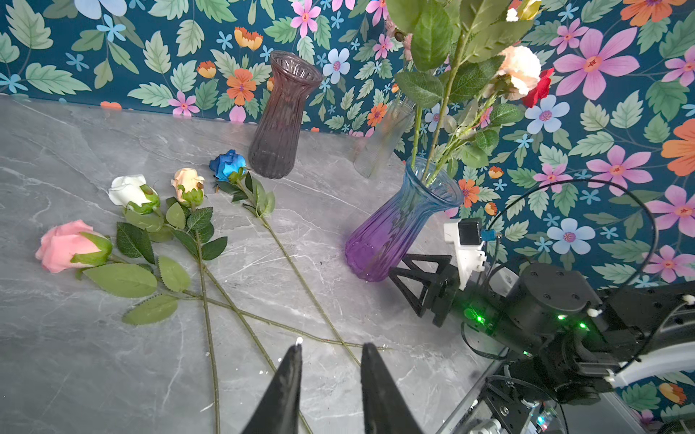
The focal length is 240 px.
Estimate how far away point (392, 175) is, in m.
0.804
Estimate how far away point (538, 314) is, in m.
0.263
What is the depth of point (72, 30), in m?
0.404
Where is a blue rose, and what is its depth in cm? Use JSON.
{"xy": [230, 161], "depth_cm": 44.2}
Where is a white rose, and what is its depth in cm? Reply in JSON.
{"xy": [124, 192], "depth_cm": 34.5}
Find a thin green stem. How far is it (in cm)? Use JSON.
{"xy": [199, 245], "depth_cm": 36.3}
